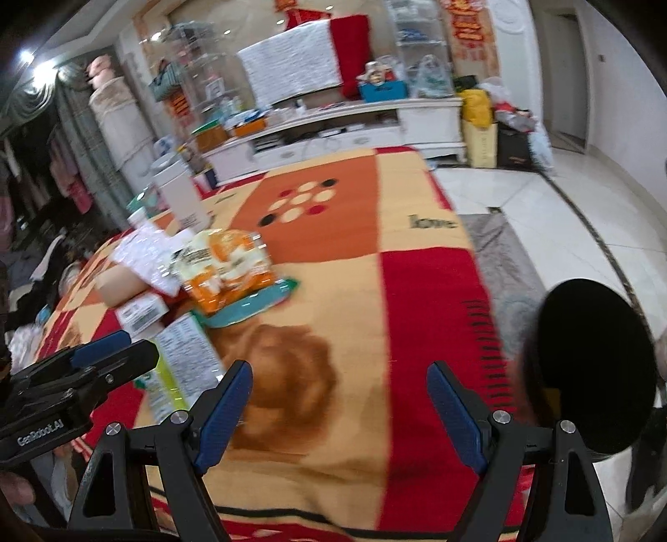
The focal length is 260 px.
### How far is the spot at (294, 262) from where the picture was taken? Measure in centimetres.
29.3

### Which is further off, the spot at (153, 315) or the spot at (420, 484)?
spot at (153, 315)

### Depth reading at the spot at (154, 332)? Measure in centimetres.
24.8

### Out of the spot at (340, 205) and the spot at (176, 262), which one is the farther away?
spot at (340, 205)

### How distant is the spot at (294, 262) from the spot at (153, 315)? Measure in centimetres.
17.4

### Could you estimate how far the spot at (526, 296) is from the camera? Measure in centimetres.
71.1

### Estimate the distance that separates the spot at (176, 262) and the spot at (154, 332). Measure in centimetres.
8.8

